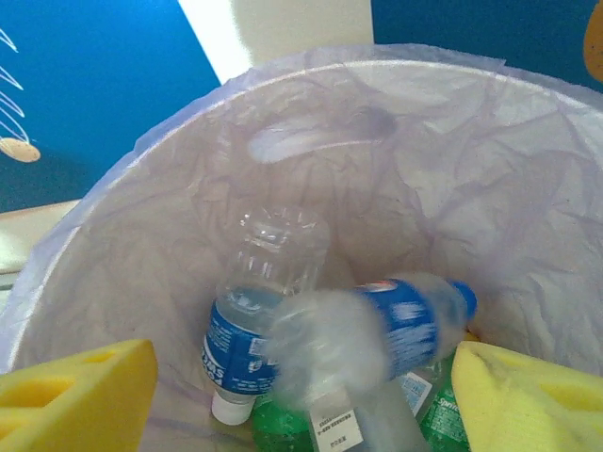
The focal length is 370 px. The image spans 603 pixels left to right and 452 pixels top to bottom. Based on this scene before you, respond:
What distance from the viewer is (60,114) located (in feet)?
1.058

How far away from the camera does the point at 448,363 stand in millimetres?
271

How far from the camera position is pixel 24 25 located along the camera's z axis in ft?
0.833

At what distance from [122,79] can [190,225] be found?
0.154 metres

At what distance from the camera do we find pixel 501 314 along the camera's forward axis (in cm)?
27.2

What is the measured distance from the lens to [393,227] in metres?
0.289

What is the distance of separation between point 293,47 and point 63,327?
23.0cm

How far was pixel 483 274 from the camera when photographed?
26.7 cm

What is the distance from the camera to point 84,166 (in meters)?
0.384

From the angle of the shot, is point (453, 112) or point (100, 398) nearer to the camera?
point (100, 398)

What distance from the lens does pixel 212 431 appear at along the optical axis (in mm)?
260

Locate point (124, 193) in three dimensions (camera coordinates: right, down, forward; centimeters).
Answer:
(-8.7, -1.6, 18.4)

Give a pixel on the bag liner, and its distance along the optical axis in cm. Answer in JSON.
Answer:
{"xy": [452, 169], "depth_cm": 21.2}

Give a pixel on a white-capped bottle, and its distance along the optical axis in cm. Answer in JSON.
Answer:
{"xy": [254, 320], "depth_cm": 23.1}

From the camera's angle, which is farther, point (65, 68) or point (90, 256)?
point (65, 68)

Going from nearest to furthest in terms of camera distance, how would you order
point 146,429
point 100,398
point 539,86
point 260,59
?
1. point 100,398
2. point 539,86
3. point 146,429
4. point 260,59

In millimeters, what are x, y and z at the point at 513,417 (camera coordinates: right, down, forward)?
(40, 36, 69)

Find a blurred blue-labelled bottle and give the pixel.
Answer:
(377, 334)

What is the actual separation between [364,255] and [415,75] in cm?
18.3

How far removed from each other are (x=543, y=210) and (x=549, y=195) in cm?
1.3
